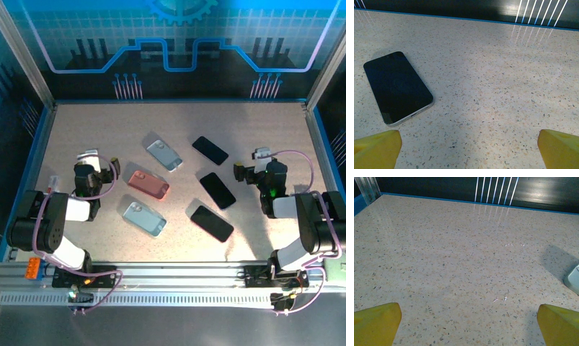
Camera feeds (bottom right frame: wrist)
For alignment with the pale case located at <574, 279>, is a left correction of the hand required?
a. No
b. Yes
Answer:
a
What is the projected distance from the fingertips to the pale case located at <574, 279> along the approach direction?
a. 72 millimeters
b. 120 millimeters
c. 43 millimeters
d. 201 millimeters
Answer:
b
